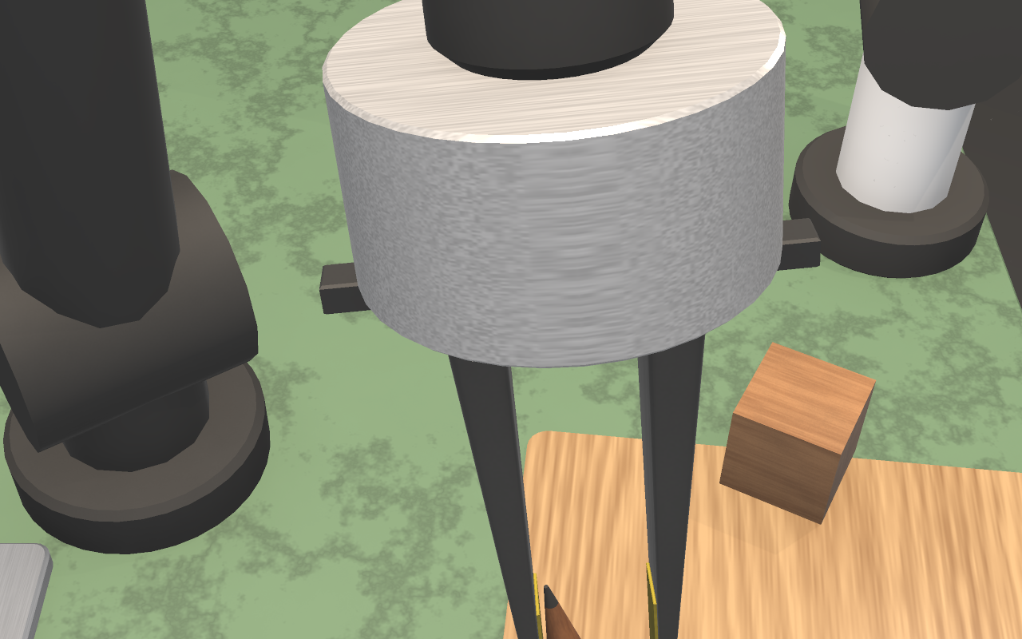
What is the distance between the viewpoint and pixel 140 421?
67.5 centimetres

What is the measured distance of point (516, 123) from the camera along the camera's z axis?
199mm

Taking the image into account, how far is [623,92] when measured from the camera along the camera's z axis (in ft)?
0.674

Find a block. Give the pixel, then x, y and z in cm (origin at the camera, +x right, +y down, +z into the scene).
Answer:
(795, 431), at (14.2, 5.6, 69.0)

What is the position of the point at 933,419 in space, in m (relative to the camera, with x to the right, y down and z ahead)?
(0.237, 0.056, 0.776)

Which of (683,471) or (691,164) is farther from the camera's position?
(683,471)

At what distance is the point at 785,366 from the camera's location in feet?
2.368

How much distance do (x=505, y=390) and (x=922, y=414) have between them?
0.581 m

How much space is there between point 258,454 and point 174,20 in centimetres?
46.0

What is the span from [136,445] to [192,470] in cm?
3.1

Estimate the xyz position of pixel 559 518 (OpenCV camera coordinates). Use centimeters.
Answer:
(2.5, 10.4, 72.0)

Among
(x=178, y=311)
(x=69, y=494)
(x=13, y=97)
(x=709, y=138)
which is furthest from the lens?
(x=69, y=494)

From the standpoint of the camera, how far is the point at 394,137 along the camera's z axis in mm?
204

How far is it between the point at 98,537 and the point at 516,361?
525 millimetres

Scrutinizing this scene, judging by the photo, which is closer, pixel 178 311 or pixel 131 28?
pixel 131 28

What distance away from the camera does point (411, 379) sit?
2.596ft

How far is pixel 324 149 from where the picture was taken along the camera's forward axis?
941 millimetres

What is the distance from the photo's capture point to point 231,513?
71.6 centimetres
